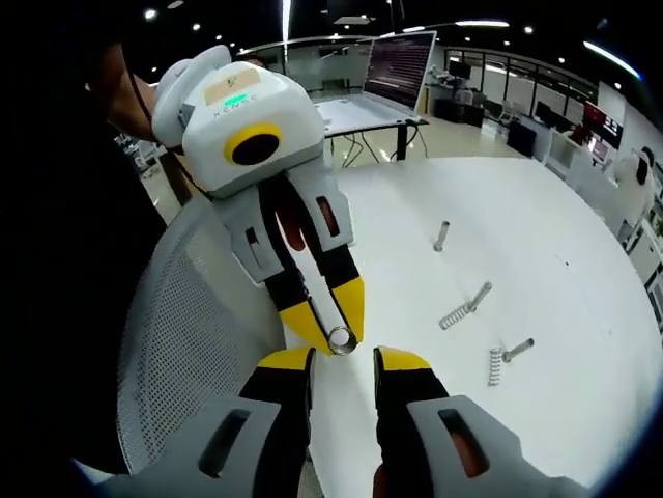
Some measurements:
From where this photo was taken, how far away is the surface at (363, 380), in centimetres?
22.3 cm

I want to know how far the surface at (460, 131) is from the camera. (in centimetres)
326.1 cm

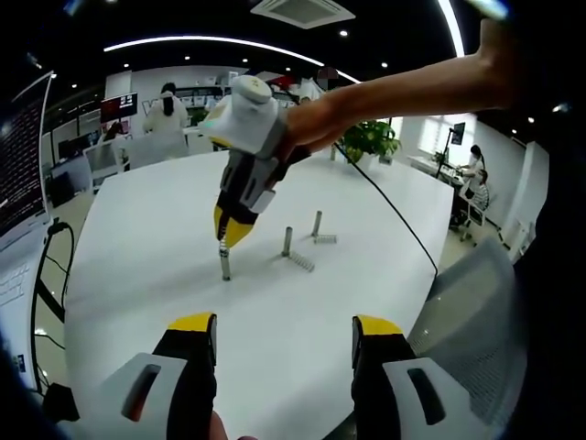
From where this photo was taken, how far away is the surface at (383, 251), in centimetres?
39.6 cm

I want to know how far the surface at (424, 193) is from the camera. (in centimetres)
86.5 cm

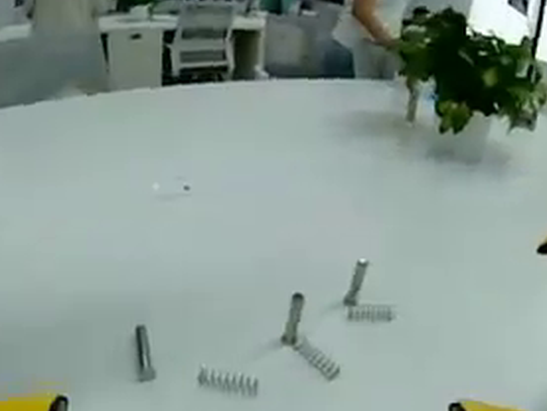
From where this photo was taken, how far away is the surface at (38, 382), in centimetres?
30.1 cm

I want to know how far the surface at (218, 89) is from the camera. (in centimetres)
117.5 cm

